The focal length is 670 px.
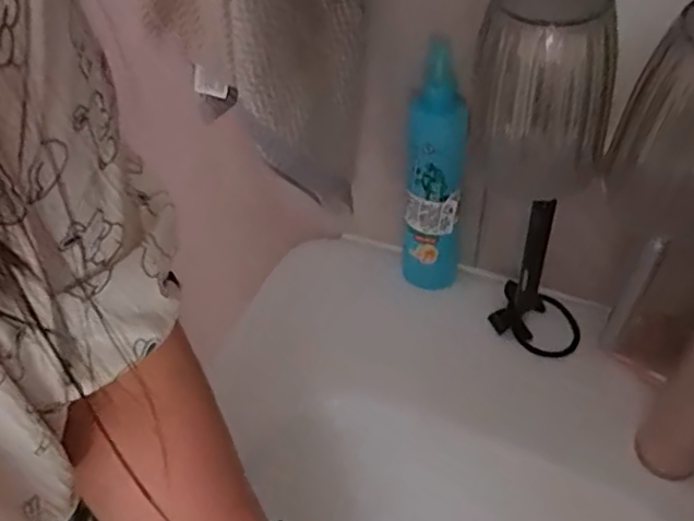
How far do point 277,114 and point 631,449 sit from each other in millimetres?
328

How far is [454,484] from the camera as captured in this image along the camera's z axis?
0.475 meters

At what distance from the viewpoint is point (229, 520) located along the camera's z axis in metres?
0.352

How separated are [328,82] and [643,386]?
12.16 inches

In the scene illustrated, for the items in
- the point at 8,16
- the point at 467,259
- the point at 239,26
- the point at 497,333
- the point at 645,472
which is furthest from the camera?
the point at 467,259

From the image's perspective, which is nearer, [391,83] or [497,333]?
[391,83]

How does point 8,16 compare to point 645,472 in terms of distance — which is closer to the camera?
point 8,16

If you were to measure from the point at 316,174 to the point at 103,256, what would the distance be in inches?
9.03

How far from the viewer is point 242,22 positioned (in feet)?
1.295

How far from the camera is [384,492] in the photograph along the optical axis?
0.485 meters

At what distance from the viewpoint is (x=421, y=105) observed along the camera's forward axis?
471 mm

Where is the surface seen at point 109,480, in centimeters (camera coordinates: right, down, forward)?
(-11.5, 10.7, 32.4)

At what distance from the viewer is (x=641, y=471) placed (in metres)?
0.446

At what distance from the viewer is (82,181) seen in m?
0.240

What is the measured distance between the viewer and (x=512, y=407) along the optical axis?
1.605 ft

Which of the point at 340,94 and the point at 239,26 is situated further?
the point at 340,94

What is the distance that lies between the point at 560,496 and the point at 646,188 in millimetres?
219

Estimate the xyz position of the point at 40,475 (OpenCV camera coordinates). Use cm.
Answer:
(-11.7, 8.2, 25.5)

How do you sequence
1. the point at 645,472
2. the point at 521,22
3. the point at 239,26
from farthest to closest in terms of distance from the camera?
the point at 645,472
the point at 239,26
the point at 521,22

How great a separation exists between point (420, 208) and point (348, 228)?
11.5 centimetres

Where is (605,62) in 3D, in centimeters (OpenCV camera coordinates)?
(11.7, -9.0, 30.1)

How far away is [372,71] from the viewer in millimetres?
461

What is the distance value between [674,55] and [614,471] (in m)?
0.283
